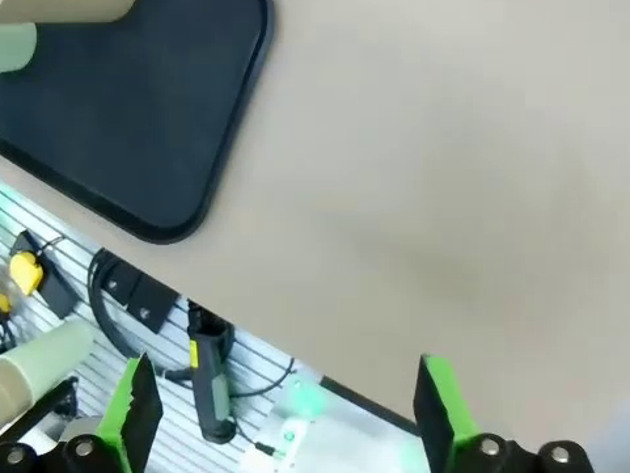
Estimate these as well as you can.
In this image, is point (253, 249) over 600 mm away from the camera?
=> No.
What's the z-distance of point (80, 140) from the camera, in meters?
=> 0.43 m.
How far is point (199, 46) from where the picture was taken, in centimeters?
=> 37 cm.
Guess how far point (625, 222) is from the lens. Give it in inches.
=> 13 in.
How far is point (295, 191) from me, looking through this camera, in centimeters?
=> 39 cm.
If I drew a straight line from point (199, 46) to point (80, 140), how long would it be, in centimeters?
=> 16 cm.
